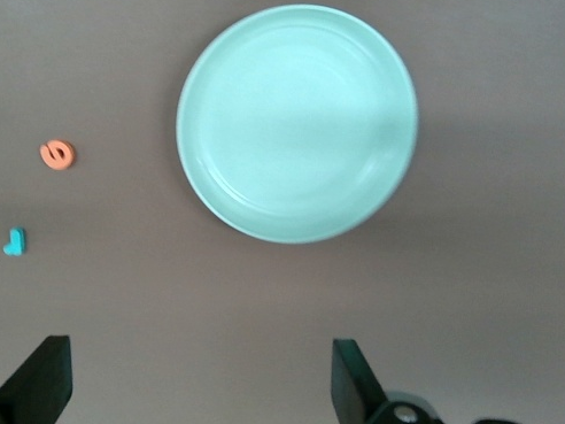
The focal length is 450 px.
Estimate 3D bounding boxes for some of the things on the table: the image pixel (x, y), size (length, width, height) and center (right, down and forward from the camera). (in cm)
1. turquoise plate: [298, 123]; [19.6, 19.5, 2.2]; [1.1, -7.0, 38.3] cm

